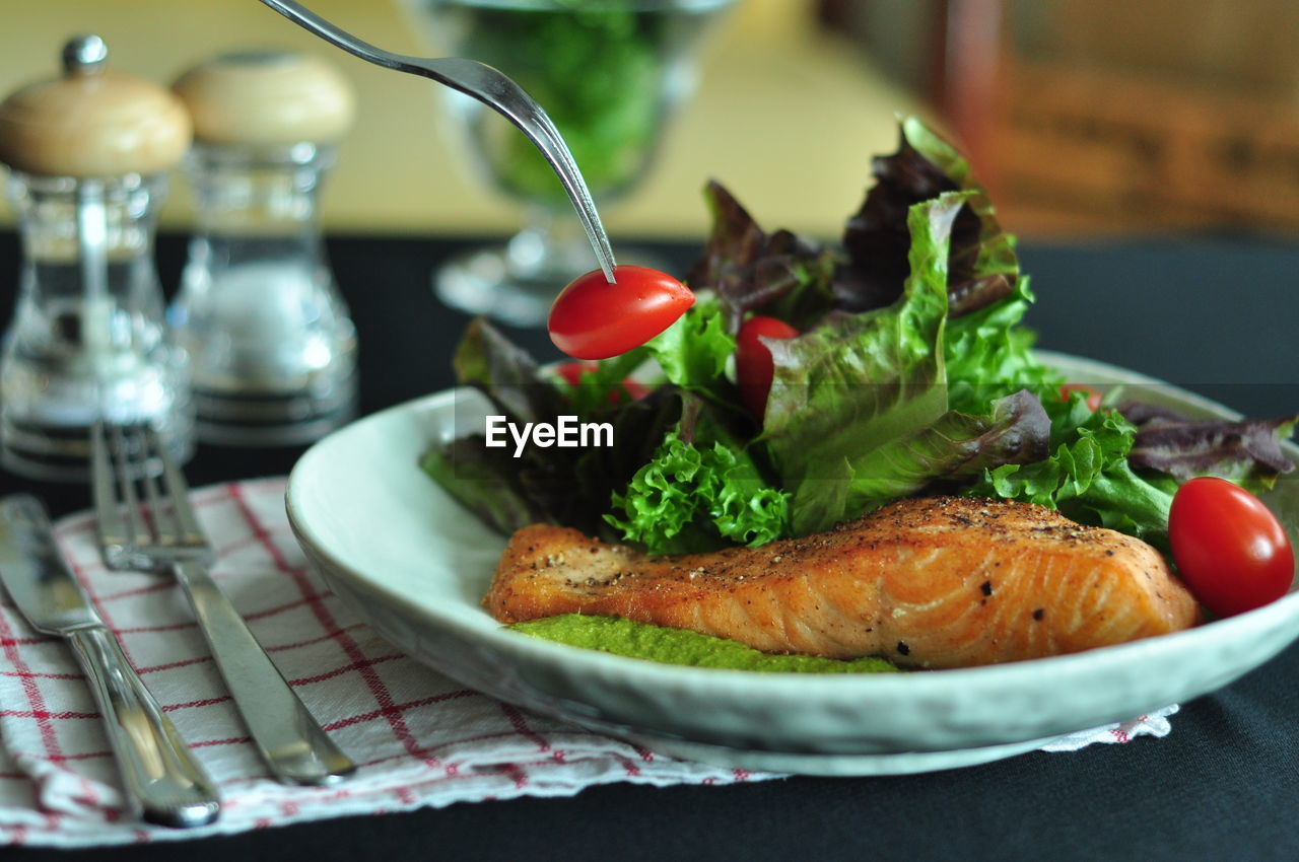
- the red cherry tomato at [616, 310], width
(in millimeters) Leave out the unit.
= 17
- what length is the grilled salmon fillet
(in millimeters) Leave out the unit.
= 141
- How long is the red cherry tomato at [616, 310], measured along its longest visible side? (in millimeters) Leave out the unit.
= 31
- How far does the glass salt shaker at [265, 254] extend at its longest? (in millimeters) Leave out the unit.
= 112
